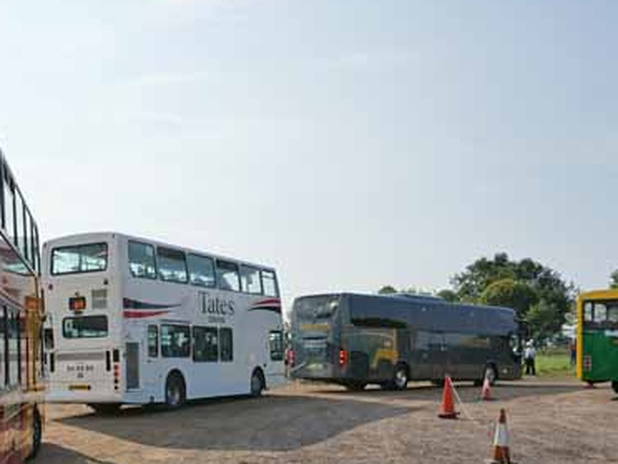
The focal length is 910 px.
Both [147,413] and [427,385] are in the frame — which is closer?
[147,413]

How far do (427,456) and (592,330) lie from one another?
581 inches

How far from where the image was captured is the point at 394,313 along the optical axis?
3158cm

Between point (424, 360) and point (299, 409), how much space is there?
12.0 m

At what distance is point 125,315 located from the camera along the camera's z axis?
1976cm

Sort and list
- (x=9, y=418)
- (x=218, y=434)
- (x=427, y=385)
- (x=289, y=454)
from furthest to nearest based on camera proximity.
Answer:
1. (x=427, y=385)
2. (x=218, y=434)
3. (x=289, y=454)
4. (x=9, y=418)

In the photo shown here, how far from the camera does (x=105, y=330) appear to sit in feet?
64.6

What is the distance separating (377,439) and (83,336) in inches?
299

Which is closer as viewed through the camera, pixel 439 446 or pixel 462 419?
pixel 439 446

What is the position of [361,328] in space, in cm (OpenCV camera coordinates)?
(167, 314, 3004)

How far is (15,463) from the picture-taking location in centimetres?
1048

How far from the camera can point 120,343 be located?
64.4 ft

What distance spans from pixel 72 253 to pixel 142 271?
1.65 m

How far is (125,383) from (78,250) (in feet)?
10.4

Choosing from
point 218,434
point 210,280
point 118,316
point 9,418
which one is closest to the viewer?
point 9,418

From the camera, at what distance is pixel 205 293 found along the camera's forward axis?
23959 mm

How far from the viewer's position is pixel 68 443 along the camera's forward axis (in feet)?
50.6

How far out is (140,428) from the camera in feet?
58.0

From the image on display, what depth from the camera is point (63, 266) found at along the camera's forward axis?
2042 cm

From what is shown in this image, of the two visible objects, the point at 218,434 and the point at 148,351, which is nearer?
the point at 218,434

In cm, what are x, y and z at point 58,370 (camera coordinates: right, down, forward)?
(-561, 310, 1997)

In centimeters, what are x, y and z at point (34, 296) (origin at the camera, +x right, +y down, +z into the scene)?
(-406, 96, 1315)

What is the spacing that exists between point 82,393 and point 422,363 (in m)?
16.0
